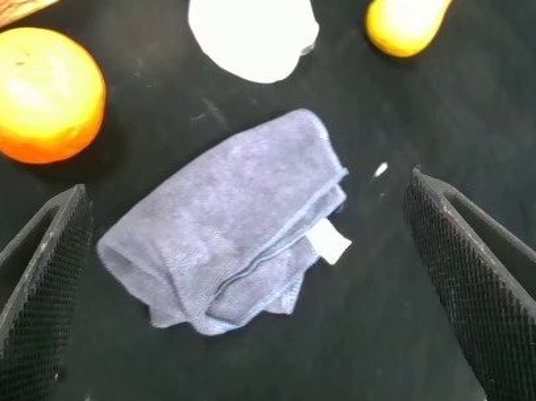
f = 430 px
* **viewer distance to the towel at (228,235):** 277 millimeters.
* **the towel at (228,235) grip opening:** 119 millimeters.
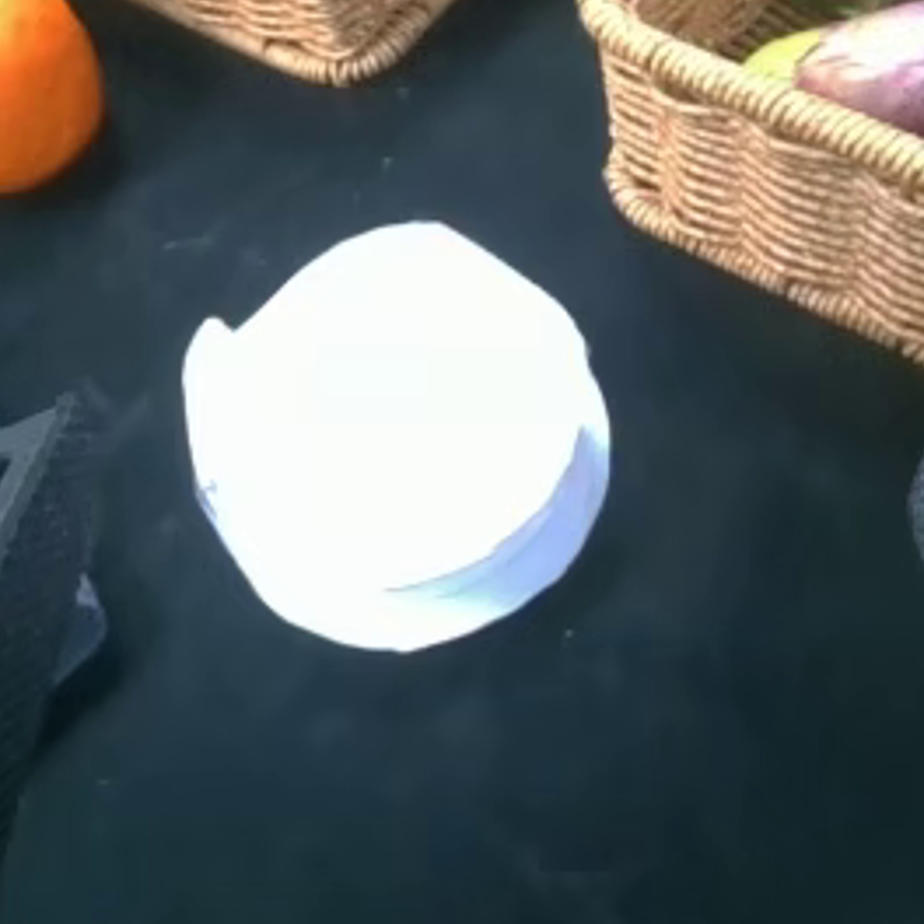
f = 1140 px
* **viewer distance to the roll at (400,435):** 271 millimeters.
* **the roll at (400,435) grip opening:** 100 millimeters.
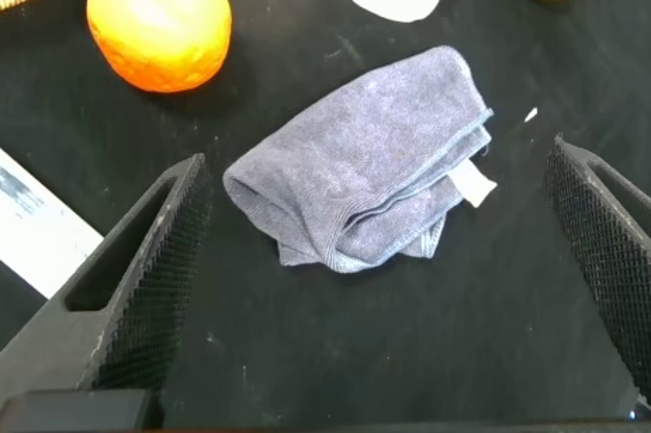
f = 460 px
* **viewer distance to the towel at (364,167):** 278 millimeters.
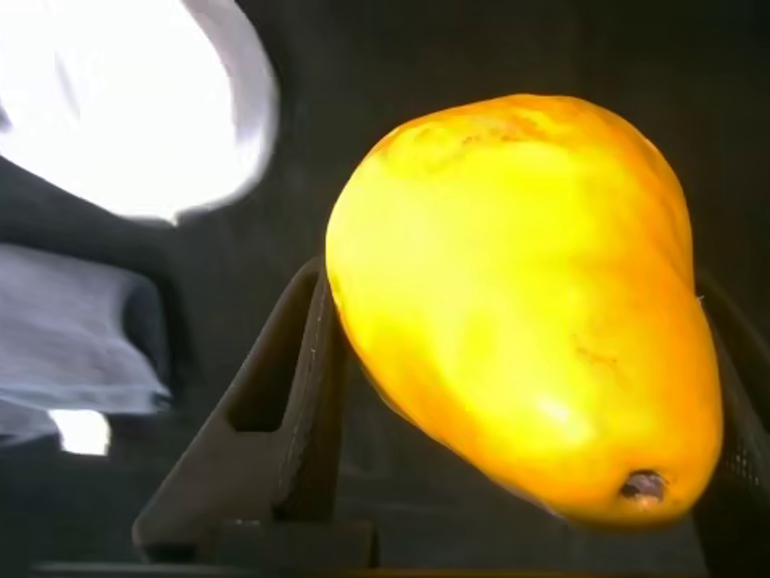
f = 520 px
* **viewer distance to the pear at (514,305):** 71 millimeters.
